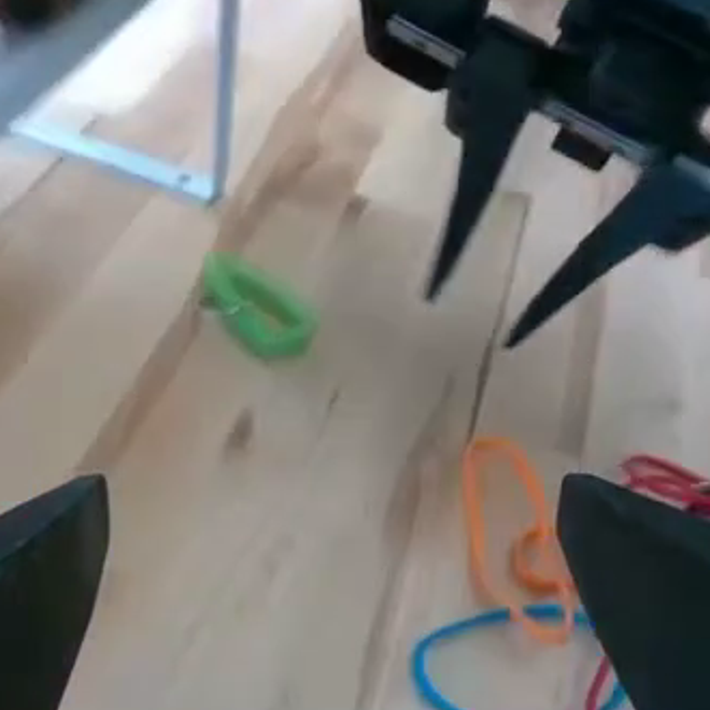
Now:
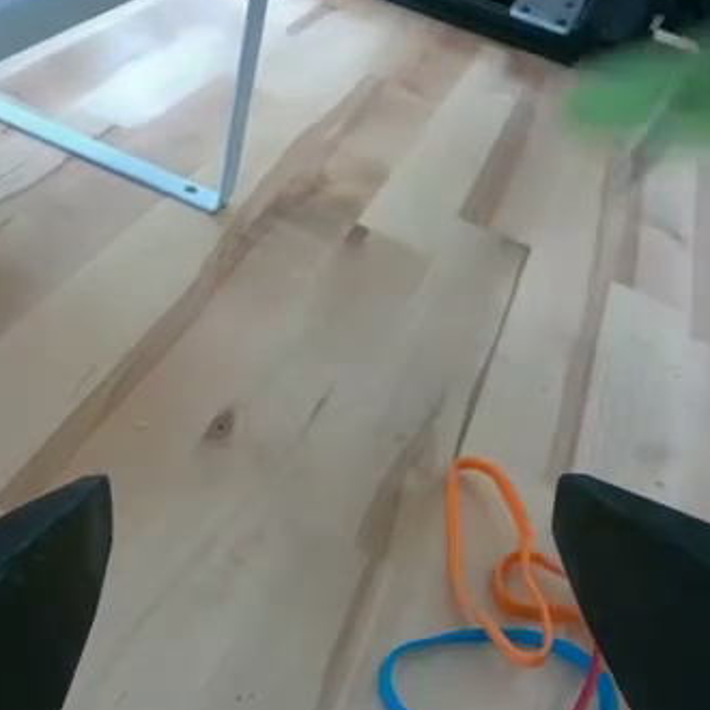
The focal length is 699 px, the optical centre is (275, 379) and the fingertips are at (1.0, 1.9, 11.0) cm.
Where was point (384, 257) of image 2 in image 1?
[383, 229]
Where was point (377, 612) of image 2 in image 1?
[406, 601]
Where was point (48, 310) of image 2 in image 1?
[64, 326]
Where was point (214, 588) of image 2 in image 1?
[252, 595]
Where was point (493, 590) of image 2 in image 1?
[514, 569]
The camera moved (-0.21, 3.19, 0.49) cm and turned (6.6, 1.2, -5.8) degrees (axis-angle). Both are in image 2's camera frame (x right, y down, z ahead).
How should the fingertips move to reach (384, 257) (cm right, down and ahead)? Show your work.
Match in image 1: (383, 229)
Lens distortion: small
With the camera's turn undone = (383, 229) rotated by (-6.6, -1.2, 5.8) degrees = (377, 322)
Parallax in y = 322 - 257 = 65 px
Pixels from centre = 322 - 379 = -57 px
Depth = (focal length · move down - pixels from centre · move ahead) / parallax = (699 · 3.19 - (-57) · 0.49) / 65 = (2229.81 - (-27.93)) / 65 = 2257.74 / 65 = 34.7 cm
Right of the camera = (x - centre x) · depth / focal length = (384 - 275) · 34.7 / 699 = 5.4 cm
Down from the camera = (y - centre y) · depth / focal length = (257 - 379) · 34.7 / 699 = -6.1 cm
Offset = (right, down, depth) - fingertips = (5.4, -6.1, 34.7) - (1.0, 1.9, 11.0) = (4.4, -8.0, 23.7) cm
If I closed now, would that point be between the fingertips? no
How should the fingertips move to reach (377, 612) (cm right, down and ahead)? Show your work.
Match in image 1: (406, 601)
Lens distortion: small
With the camera's turn undone = (406, 601) rotated by (-6.6, -1.2, 5.8) degrees = (368, 704)
Parallax in y = 704 - 612 = 92 px
Pixels from centre = 704 - 379 = 325 px
Depth = (focal length · move down - pixels from centre · move ahead) / parallax = (699 · 3.19 - 325 · 0.49) / 92 = (2229.81 - 159.25) / 92 = 2070.56 / 92 = 22.5 cm
Right of the camera = (x - centre x) · depth / focal length = (377 - 275) · 22.5 / 699 = 3.3 cm
Down from the camera = (y - centre y) · depth / focal length = (612 - 379) · 22.5 / 699 = 7.5 cm
Offset = (right, down, depth) - fingertips = (3.3, 7.5, 22.5) - (1.0, 1.9, 11.0) = (2.3, 5.6, 11.5) cm
If I closed now, would that point be between the fingertips? no
